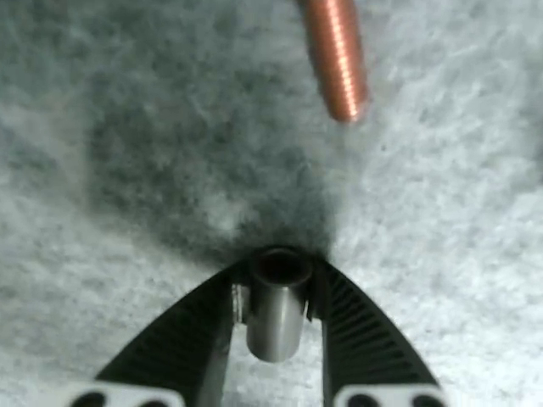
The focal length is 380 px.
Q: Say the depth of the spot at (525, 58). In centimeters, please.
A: 7.6cm
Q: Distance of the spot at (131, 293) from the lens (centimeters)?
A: 12.1cm
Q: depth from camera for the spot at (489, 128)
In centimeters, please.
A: 8.4cm
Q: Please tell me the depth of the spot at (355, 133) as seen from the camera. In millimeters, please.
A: 86mm
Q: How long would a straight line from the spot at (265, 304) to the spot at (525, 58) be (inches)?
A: 3.2in
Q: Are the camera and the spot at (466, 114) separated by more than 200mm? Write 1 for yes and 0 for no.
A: 0
